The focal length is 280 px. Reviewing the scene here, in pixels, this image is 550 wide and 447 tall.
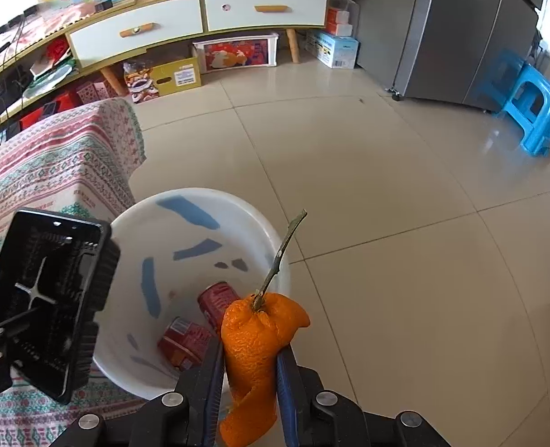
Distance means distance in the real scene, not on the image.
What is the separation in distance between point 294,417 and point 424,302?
58.4 cm

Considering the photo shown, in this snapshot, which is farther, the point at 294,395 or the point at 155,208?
the point at 155,208

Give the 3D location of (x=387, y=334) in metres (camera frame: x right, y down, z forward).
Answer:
(0.230, 0.210, 0.492)

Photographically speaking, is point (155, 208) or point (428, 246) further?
point (428, 246)

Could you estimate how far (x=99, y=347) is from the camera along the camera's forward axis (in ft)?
0.58

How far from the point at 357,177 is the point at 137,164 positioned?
0.54m

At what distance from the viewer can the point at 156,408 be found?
6.0 cm

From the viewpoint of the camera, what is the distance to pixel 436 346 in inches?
18.89

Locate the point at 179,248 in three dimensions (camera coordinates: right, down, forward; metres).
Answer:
(-0.114, 0.028, 0.317)

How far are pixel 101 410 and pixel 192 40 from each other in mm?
1216

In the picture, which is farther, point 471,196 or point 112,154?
point 471,196

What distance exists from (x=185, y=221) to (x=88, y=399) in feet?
0.65

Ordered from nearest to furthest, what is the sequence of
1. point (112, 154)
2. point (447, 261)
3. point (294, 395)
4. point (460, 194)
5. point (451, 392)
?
1. point (294, 395)
2. point (112, 154)
3. point (451, 392)
4. point (447, 261)
5. point (460, 194)

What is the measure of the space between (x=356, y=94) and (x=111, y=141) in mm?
930

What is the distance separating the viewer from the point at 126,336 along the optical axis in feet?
0.80

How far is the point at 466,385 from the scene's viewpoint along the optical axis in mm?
431

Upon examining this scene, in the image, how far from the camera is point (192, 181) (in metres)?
0.68

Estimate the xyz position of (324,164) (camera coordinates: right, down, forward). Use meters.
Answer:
(0.134, -0.162, 0.739)

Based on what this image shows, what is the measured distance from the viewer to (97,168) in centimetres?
30.5

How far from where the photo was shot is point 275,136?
799 millimetres

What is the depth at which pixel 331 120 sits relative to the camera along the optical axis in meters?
0.87

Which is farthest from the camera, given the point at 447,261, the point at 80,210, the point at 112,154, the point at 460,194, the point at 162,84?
the point at 162,84

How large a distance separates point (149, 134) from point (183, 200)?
0.68 meters
